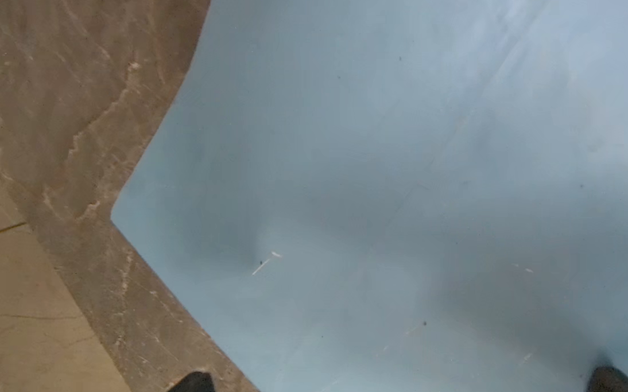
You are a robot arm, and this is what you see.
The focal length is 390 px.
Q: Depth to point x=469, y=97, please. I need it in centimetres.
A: It's about 8.0 cm away.
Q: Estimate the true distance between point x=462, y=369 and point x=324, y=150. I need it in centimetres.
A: Best guess: 7.1 cm.
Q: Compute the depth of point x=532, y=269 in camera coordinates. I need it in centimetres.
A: Its depth is about 8.5 cm.
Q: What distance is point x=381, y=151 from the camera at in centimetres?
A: The camera is 9.8 cm from point x=381, y=151.
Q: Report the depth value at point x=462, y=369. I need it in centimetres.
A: Looks like 10.6 cm.
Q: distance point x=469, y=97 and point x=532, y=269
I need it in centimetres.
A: 4.2 cm or so.
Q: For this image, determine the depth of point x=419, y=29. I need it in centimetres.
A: Point x=419, y=29 sits about 8.2 cm away.
